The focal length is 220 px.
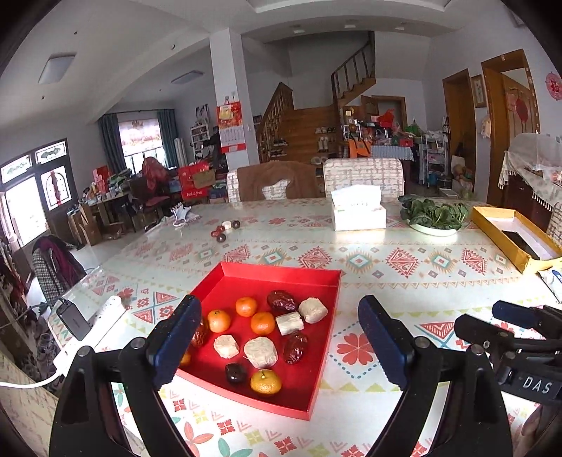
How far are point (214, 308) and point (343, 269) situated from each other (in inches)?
9.66

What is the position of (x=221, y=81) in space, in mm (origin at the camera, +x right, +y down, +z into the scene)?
(-766, -2032, 2224)

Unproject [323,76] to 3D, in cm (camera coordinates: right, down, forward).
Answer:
(103.2, -385.1, 405.7)

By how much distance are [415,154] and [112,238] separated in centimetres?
586.9

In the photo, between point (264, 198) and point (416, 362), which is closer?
point (416, 362)

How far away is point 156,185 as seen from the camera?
125.61 inches

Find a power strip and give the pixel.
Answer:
[102, 320]

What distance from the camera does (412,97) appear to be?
11.113 ft

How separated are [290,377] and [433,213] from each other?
50.8 cm

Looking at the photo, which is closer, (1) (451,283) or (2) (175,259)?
(1) (451,283)

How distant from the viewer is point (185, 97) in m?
5.56

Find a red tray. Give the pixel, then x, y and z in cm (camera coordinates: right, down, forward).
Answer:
[281,272], at (0.2, 6.3, 37.7)

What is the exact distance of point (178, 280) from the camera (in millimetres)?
438

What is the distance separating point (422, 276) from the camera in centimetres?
33.1

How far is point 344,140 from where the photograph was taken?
2.65m

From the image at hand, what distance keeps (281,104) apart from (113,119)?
14.730 ft

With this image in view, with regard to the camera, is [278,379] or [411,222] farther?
[411,222]

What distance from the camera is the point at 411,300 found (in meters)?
0.29

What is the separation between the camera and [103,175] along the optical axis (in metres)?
3.00
